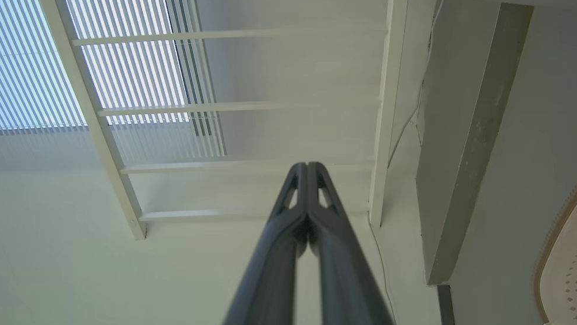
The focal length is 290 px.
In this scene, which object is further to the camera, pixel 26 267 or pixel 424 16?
pixel 26 267

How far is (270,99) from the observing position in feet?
3.377

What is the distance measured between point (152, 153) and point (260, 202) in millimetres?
465

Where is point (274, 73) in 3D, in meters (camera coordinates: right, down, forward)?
(-0.047, -0.306, 0.983)

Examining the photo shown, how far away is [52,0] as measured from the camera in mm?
664

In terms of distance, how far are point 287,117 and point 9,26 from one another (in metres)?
1.013

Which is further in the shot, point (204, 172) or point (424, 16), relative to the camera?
point (204, 172)

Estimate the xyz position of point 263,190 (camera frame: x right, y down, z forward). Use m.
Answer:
(-0.089, 0.104, 1.081)

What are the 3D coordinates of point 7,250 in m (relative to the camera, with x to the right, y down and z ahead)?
(-1.056, 0.332, 1.086)

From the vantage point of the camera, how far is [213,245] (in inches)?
40.93

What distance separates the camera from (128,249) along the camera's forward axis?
1.058 meters

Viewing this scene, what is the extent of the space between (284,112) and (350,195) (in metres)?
0.379

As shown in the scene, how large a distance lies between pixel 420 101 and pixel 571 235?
2.144 ft

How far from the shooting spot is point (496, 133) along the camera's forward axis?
2.170 feet

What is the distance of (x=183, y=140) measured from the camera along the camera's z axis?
3.599 ft

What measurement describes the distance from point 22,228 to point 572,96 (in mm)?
1687

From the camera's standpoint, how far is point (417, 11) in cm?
81.4

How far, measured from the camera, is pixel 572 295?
1.277 feet

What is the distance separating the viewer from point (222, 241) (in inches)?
41.03

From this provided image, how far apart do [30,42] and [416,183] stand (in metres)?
1.456
